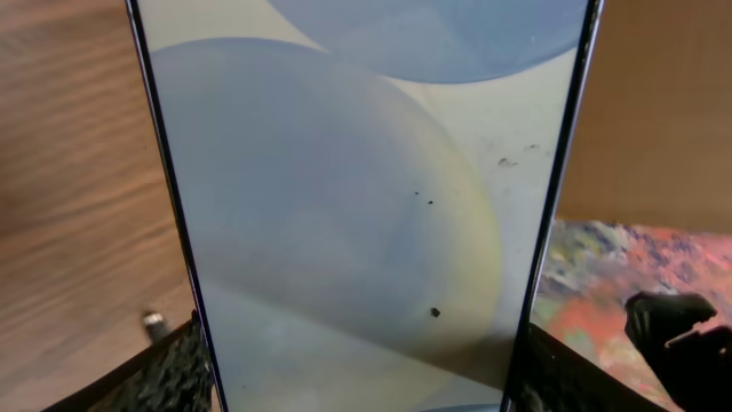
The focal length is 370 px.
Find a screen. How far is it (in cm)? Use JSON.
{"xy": [366, 206], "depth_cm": 7.3}
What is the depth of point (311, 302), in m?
0.082
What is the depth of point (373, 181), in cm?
7.1
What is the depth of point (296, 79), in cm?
6.4
